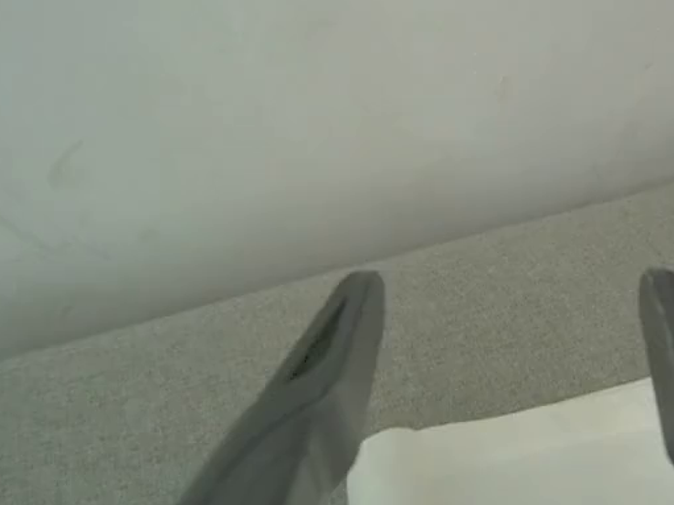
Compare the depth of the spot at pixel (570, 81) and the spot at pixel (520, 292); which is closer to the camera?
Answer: The spot at pixel (520, 292).
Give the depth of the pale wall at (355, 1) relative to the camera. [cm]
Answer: Around 29.4 centimetres.
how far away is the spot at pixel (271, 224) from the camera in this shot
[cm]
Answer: Around 42.0 centimetres.
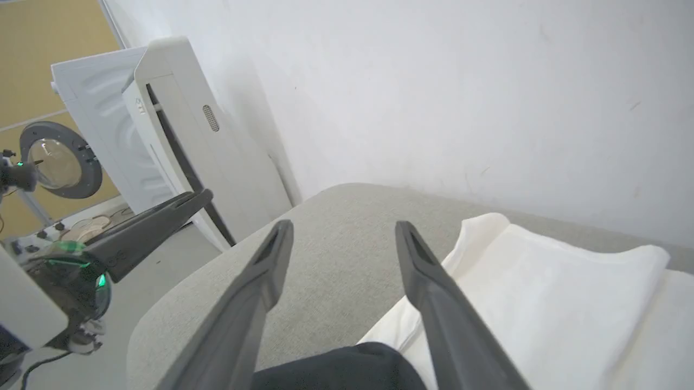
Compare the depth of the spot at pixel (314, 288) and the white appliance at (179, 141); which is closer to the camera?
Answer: The spot at pixel (314, 288).
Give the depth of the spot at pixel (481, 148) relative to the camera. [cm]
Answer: Around 52.1 centimetres.
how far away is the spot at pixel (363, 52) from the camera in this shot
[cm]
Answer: Around 58.6 centimetres.
